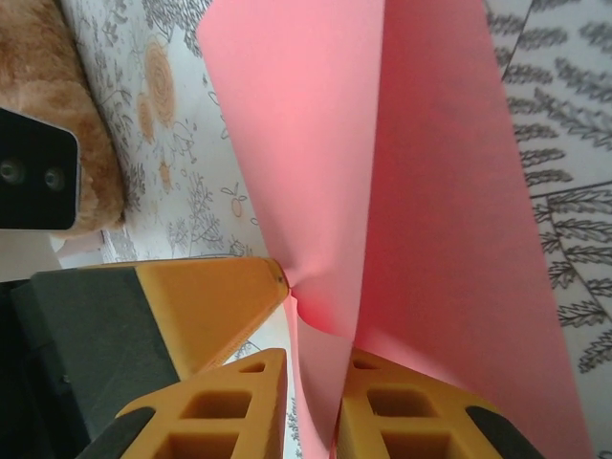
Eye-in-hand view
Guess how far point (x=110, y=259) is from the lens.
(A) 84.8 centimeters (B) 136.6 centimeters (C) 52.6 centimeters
C
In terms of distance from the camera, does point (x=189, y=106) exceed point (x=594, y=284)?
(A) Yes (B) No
A
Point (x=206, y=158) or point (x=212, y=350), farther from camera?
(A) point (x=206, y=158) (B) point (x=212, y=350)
A
